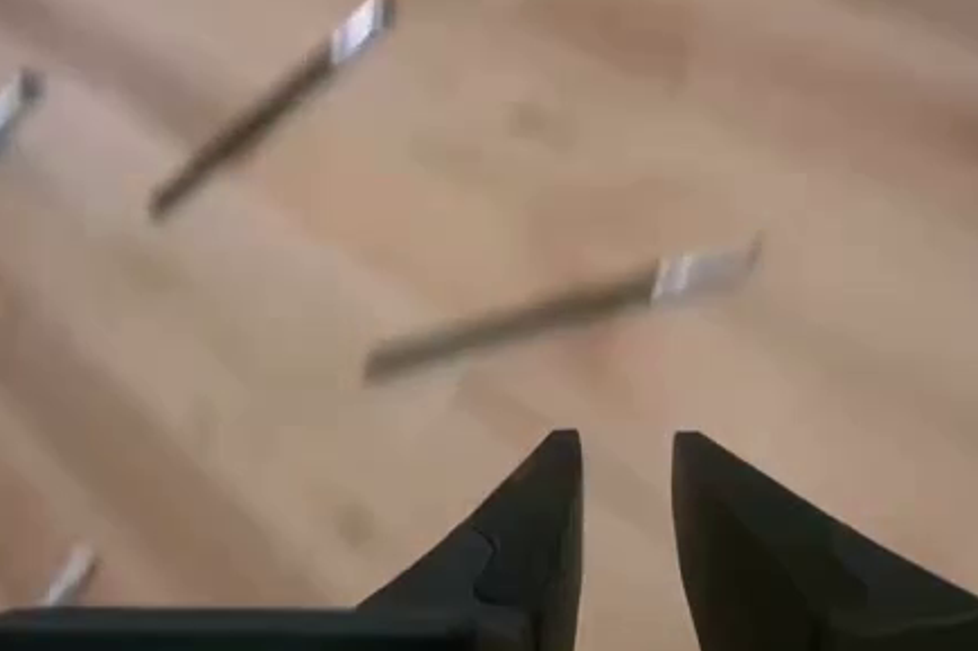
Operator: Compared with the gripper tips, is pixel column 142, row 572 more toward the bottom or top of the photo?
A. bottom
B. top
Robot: A
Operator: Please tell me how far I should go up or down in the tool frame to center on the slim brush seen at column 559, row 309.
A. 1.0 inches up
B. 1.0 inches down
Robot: B
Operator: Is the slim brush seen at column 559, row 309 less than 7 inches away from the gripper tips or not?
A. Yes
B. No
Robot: A
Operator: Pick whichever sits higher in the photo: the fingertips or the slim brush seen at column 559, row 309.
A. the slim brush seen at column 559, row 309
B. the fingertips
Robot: A
